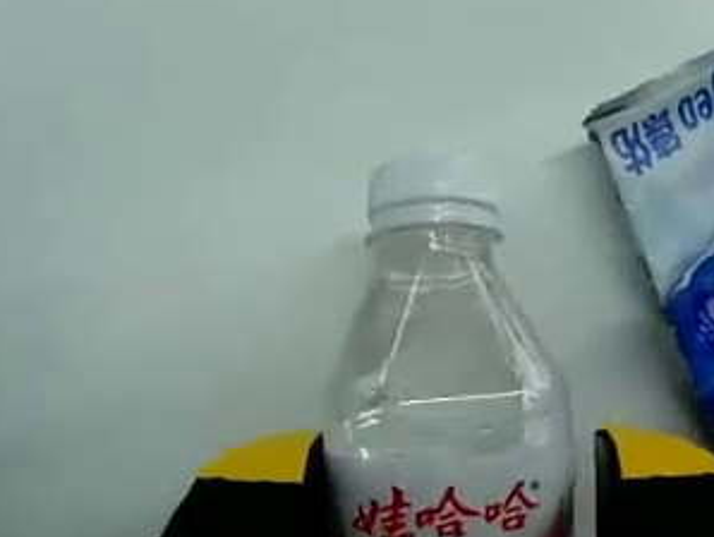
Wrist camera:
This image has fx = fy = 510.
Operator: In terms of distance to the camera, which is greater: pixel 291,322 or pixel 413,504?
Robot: pixel 291,322
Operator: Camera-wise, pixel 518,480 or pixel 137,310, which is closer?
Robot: pixel 518,480
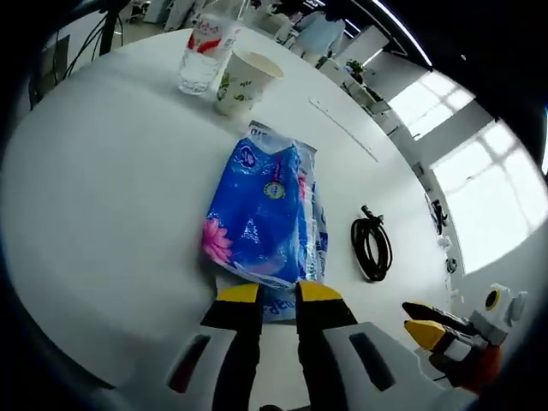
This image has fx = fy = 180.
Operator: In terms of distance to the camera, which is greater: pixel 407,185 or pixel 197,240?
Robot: pixel 407,185
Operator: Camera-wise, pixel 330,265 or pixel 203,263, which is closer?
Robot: pixel 203,263
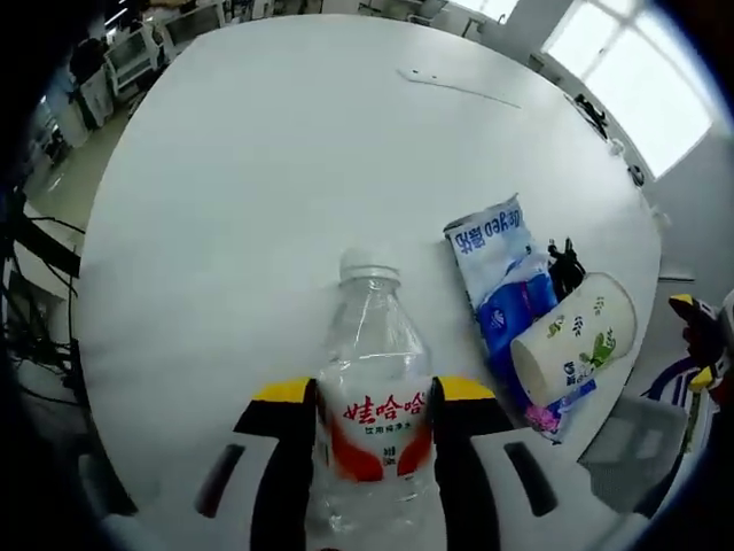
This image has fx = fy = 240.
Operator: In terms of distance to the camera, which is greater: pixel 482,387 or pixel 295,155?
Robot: pixel 295,155
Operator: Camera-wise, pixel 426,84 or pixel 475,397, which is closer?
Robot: pixel 475,397
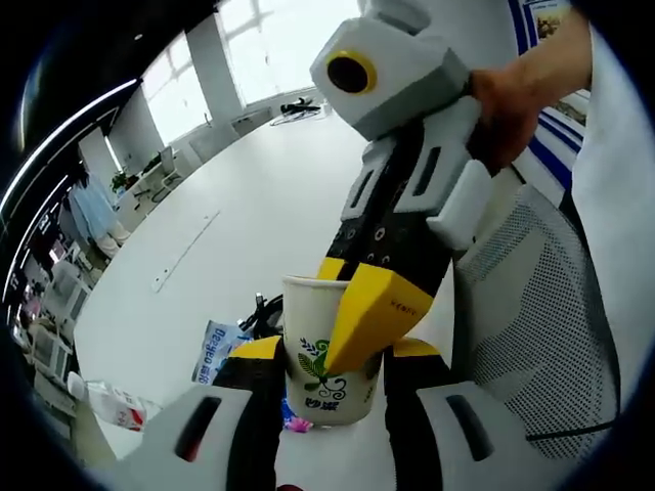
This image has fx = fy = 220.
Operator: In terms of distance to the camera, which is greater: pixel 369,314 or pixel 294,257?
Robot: pixel 294,257
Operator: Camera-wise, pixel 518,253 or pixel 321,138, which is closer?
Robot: pixel 518,253
